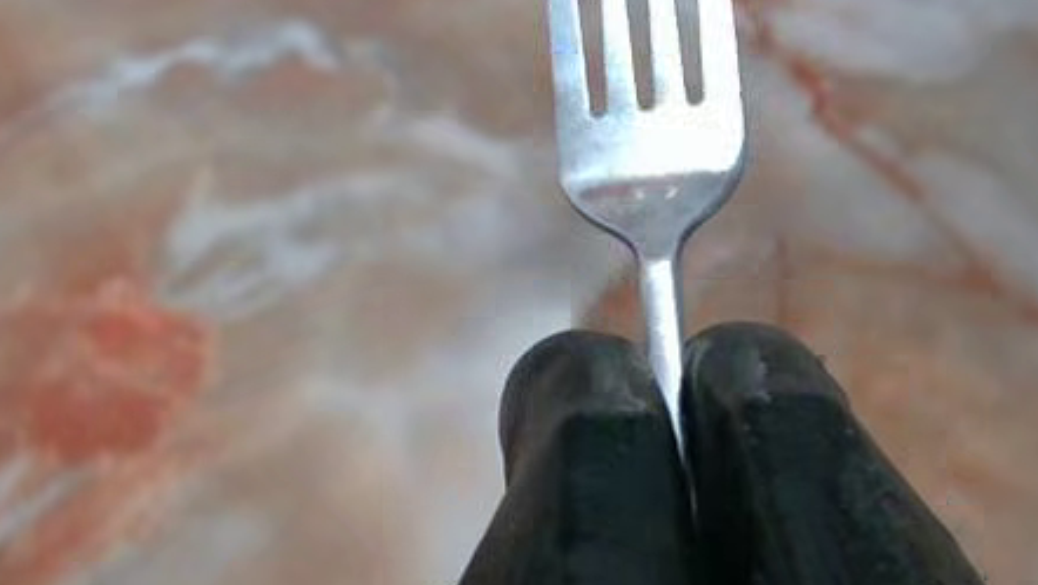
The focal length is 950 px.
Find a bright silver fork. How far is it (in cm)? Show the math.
Location: (644, 170)
Edge pixels: (557, 141), (742, 128)
Size in pixels = √((742 - 557)² + (141 - 128)²) = 185 px
True size ≈ 2.3 cm
Depth = focal length · true size / size in pixels = 950 · 2.3 / 185 = 11.8 cm
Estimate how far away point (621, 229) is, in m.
0.111
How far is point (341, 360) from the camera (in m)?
0.186
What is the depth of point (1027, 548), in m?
0.161
